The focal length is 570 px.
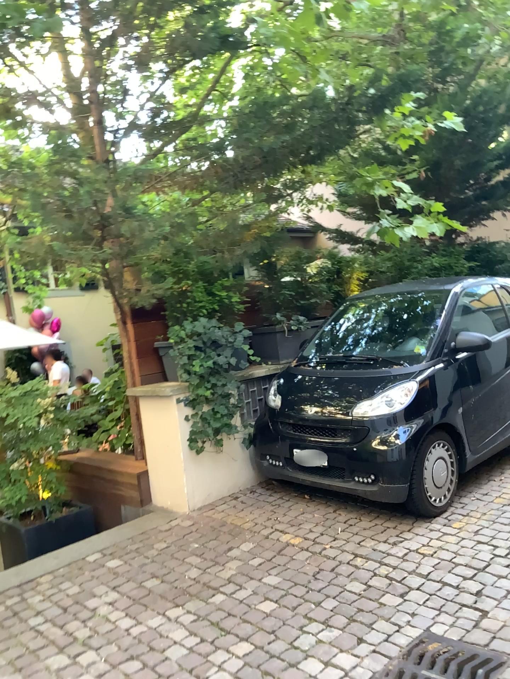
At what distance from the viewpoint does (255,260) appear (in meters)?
4.80

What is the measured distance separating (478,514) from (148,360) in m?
2.70

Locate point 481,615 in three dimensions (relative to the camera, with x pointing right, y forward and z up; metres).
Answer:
(1.01, 2.53, -1.26)

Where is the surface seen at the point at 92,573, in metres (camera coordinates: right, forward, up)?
(-0.94, 3.33, -1.41)

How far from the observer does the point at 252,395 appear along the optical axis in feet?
15.7

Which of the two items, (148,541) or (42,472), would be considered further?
(42,472)

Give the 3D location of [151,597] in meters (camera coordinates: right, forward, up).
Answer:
(-0.54, 2.98, -1.39)

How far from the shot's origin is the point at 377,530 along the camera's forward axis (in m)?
3.49

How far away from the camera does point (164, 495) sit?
4336mm

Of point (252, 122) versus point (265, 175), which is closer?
point (252, 122)

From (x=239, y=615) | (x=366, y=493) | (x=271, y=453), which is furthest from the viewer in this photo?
(x=271, y=453)

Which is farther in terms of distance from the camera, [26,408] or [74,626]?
[26,408]

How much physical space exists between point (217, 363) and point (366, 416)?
1303 mm

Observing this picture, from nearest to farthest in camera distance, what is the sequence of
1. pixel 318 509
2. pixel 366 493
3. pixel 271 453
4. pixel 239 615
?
1. pixel 239 615
2. pixel 366 493
3. pixel 318 509
4. pixel 271 453

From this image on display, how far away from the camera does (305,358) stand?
4629 mm

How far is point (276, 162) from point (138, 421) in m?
2.33

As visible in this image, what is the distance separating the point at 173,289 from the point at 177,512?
1.68m

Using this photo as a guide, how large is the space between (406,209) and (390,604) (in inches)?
121

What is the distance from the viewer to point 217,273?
4.69 meters

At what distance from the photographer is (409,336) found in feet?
13.9

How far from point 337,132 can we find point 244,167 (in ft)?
2.58

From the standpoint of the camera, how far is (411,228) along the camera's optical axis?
4.55 metres

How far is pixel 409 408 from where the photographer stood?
3.65 metres
